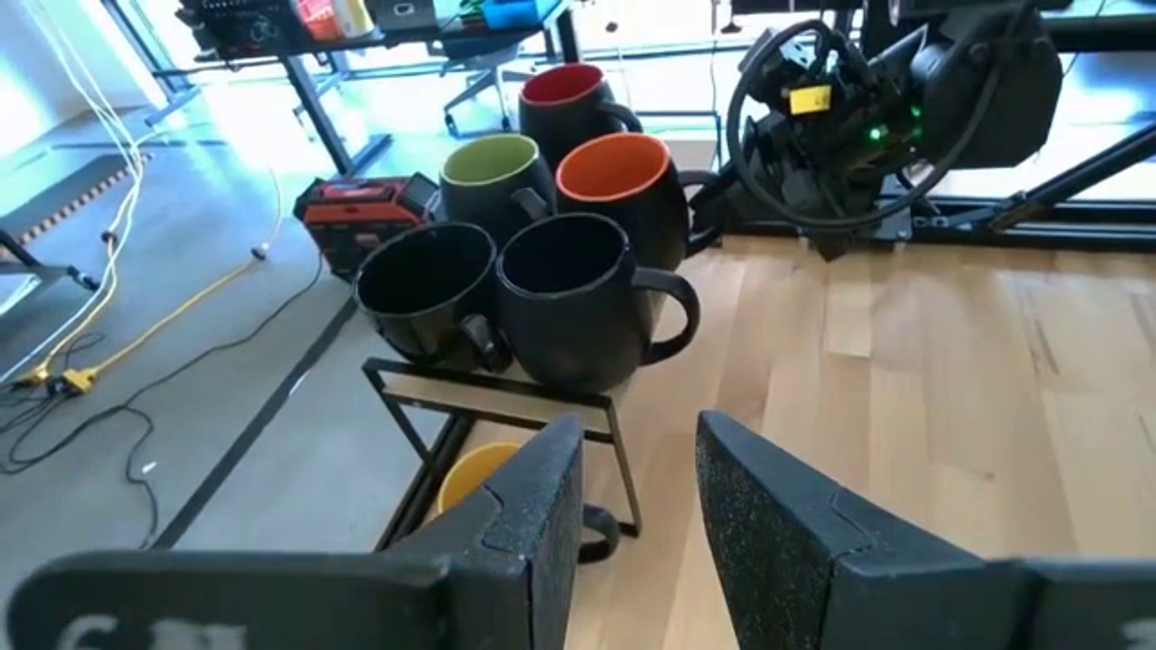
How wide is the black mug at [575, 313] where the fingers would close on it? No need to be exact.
About 101mm.
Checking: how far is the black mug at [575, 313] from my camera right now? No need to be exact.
About 350mm.
